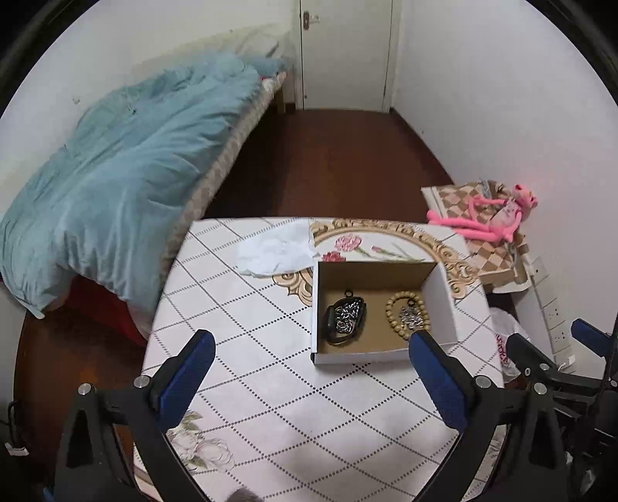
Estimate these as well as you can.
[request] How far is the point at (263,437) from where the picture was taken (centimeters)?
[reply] The camera is 23.6 centimeters from the point at (263,437).
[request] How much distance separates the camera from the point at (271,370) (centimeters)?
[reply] Close to 29.0 centimeters.
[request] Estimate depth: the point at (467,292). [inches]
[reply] Estimated at 13.7 inches.
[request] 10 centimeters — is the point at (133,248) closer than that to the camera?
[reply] No.
